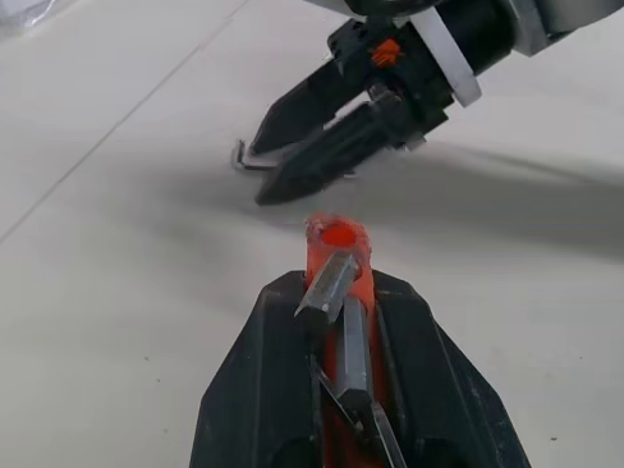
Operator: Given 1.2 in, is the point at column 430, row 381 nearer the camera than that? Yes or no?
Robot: no
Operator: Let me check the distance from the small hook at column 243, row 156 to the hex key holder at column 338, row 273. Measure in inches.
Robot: 8.7 in
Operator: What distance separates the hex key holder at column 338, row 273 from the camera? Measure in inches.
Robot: 2.8 in
